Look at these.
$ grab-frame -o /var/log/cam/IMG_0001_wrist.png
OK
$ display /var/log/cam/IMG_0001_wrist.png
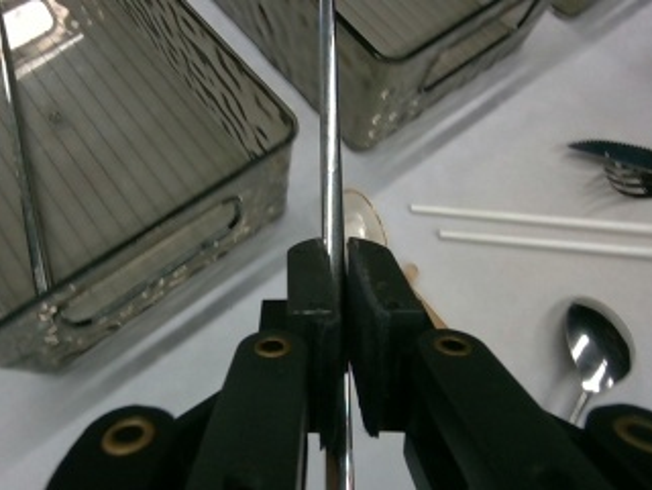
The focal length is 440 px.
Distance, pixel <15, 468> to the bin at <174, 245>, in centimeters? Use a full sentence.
Taking depth into account, pixel <15, 468> and the bin at <174, 245> are 12.6 cm apart.
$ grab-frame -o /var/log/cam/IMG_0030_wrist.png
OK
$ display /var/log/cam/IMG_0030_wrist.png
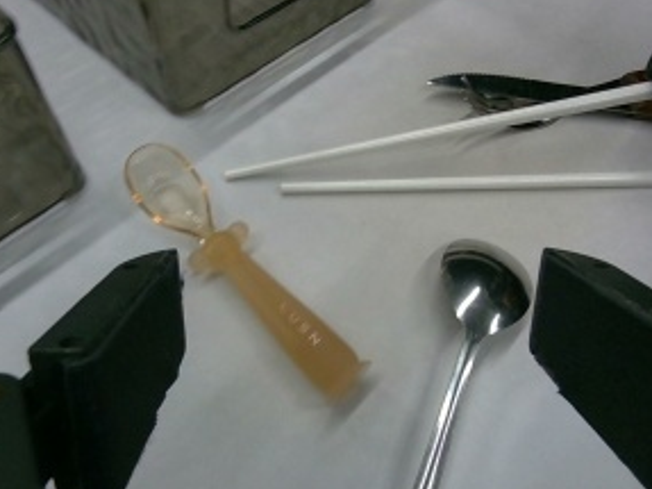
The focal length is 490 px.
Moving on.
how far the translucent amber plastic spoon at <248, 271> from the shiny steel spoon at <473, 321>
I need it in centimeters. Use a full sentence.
The estimated distance from the shiny steel spoon at <473, 321> to the translucent amber plastic spoon at <248, 271> is 8.5 cm.
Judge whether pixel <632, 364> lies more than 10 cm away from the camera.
no
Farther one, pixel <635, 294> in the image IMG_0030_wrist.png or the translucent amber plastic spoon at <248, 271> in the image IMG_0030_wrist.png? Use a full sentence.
When pixel <635, 294> in the image IMG_0030_wrist.png and the translucent amber plastic spoon at <248, 271> in the image IMG_0030_wrist.png are compared by camera distance, the farther is the translucent amber plastic spoon at <248, 271> in the image IMG_0030_wrist.png.
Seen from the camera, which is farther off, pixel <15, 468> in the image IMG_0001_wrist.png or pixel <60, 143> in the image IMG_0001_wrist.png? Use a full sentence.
Ranking pixel <15, 468> in the image IMG_0001_wrist.png and pixel <60, 143> in the image IMG_0001_wrist.png by depth, the farther comes out as pixel <60, 143> in the image IMG_0001_wrist.png.
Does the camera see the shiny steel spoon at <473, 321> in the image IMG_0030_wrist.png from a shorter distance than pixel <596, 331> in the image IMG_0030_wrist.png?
no
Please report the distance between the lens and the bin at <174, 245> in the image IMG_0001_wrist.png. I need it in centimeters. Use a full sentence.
In camera coordinates, the bin at <174, 245> in the image IMG_0001_wrist.png has a depth of 17.7 cm.
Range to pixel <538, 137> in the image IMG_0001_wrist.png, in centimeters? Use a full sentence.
Along the camera's viewing axis, pixel <538, 137> in the image IMG_0001_wrist.png is 27.9 cm out.
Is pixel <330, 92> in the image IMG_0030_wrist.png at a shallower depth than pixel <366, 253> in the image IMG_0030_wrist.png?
no
